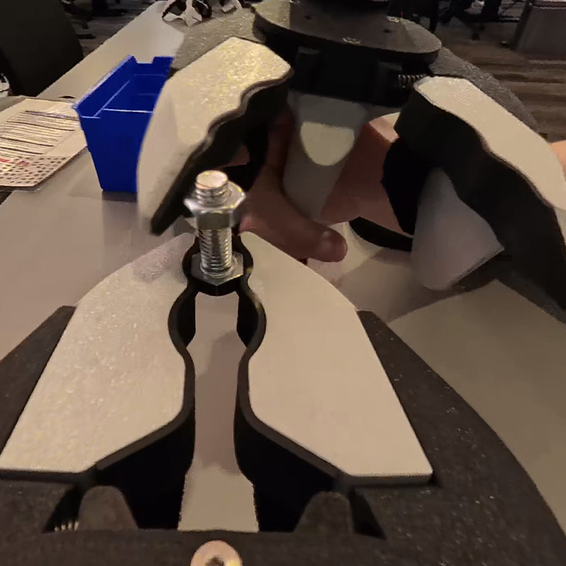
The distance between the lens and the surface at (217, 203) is 3.7 inches.
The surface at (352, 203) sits 9.5 inches from the camera.
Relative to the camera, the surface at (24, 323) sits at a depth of 12.8 inches.
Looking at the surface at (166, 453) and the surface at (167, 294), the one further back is the surface at (167, 294).
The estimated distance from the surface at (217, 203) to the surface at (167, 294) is 0.9 inches.
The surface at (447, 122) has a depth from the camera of 5.5 inches.
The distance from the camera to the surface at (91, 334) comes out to 3.3 inches.
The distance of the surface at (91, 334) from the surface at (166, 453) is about 1.2 inches.
